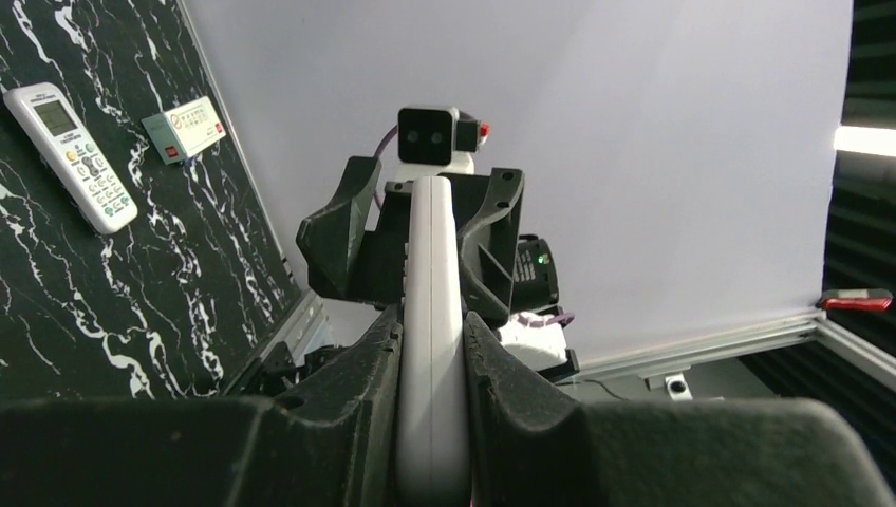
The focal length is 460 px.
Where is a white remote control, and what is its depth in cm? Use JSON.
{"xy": [38, 105], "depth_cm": 37.1}
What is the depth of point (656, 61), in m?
0.701
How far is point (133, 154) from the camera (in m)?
0.495
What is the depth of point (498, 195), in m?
0.281
